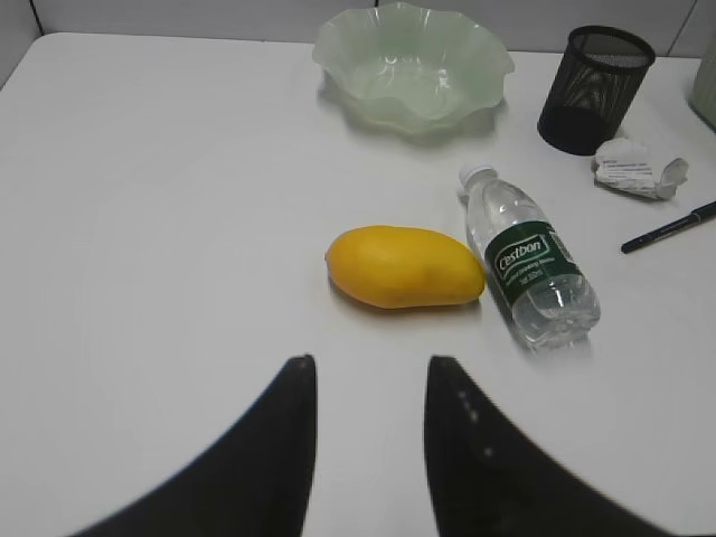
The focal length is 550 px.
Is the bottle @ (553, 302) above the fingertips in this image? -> yes
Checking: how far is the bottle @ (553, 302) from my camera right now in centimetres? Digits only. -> 39.2
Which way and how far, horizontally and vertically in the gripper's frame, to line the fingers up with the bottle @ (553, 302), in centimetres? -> right: 13.4 / down: 10.3
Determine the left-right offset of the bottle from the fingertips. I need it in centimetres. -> right: 13.4
